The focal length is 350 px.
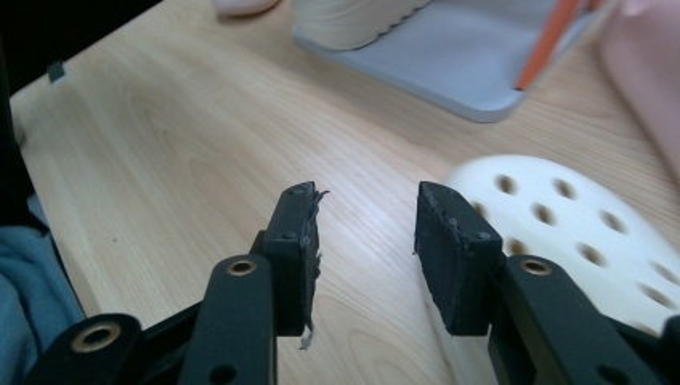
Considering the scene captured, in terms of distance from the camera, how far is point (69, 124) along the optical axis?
0.38m

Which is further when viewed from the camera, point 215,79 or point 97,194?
point 215,79

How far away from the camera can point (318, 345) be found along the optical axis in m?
0.20

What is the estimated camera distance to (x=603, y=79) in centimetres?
25.5

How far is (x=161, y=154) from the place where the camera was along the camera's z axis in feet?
1.05

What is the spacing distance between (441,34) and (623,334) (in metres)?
0.30

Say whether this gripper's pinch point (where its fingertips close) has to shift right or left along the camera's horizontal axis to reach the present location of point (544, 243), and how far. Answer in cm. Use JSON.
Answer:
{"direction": "right", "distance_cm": 7.2}

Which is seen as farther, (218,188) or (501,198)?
(218,188)

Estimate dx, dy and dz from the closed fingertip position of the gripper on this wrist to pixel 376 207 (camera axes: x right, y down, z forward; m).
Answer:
(0.016, 0.004, 0.126)

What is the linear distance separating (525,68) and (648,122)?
0.08 metres

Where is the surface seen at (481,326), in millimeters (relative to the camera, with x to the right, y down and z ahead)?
(32, 30, 78)

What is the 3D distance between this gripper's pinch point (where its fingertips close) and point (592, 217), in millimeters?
99

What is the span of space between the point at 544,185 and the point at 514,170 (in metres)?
0.01

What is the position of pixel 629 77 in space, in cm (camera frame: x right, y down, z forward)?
(19.3, -7.6, 23.0)

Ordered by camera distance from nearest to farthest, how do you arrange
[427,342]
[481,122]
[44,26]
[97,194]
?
[427,342], [481,122], [97,194], [44,26]

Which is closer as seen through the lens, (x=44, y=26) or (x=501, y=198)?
(x=501, y=198)

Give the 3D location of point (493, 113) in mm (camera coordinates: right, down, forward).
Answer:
(110, -57, 249)

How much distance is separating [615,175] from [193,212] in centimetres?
29.2

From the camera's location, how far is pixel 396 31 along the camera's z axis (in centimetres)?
32.7

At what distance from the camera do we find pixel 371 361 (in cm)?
18.7

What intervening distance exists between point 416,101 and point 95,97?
36.6 centimetres

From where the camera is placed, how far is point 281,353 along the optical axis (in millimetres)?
200

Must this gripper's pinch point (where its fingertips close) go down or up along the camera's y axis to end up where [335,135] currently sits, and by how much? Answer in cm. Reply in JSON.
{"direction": "up", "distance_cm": 5.2}

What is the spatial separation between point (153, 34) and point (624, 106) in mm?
512

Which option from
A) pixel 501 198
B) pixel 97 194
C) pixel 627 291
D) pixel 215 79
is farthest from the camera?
pixel 215 79

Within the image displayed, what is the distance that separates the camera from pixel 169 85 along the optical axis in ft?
1.24

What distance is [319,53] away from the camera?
346 millimetres
